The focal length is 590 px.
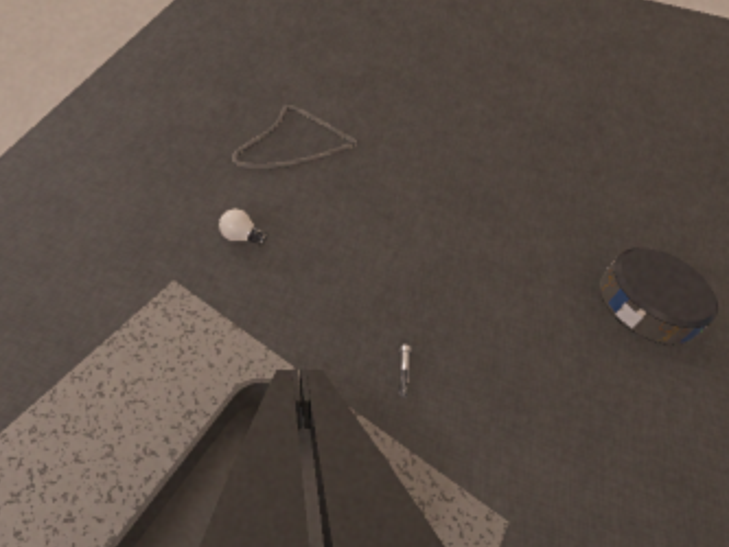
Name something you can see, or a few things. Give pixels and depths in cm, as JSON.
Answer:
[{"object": "bulb", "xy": [241, 228], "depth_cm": 51.4}, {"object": "can", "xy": [657, 296], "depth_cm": 55.4}, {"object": "bolt", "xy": [403, 368], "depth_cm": 48.4}]

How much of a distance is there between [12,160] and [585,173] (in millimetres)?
619

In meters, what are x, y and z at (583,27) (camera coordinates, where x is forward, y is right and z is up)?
(0.945, 0.337, 0.390)

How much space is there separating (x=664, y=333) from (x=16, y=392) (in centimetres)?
51.8

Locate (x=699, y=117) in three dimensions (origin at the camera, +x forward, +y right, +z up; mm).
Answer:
(830, 430, 211)

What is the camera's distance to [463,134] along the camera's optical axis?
0.705 metres

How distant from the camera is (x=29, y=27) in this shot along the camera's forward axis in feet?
6.992

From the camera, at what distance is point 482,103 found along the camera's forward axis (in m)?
0.754

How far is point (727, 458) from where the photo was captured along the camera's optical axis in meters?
0.513

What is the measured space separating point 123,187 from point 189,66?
0.741 ft

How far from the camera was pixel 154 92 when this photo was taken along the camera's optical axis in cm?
63.9

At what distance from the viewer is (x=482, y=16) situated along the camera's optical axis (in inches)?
35.86

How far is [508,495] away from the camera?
0.452 meters

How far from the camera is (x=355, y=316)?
0.513m

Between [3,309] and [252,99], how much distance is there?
365 mm
